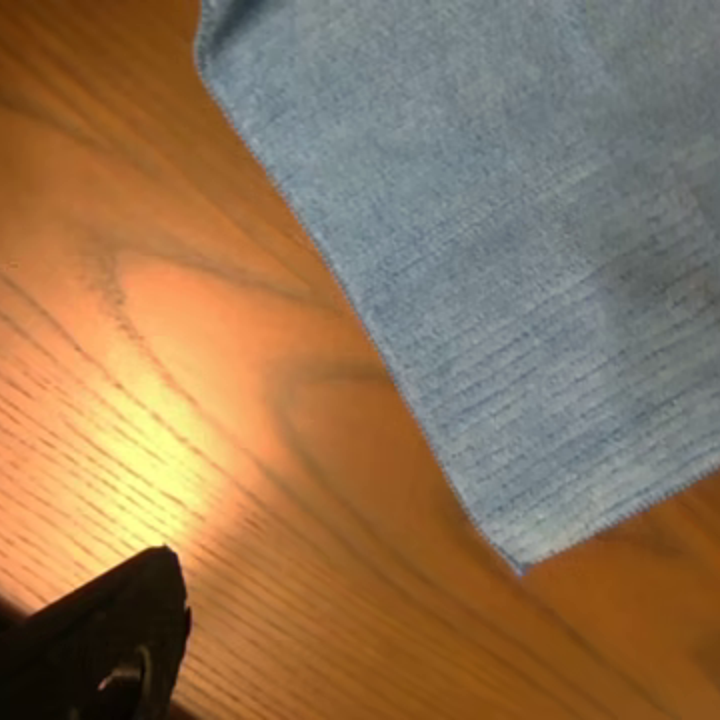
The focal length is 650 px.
Image-frame vertical shift to point the gripper at the blue cloth near [665, 209]:
up
the blue cloth near [665, 209] side-to-side offset from the fingertips:
9 centimetres right
the blue cloth near [665, 209] distance to camera:
28 centimetres
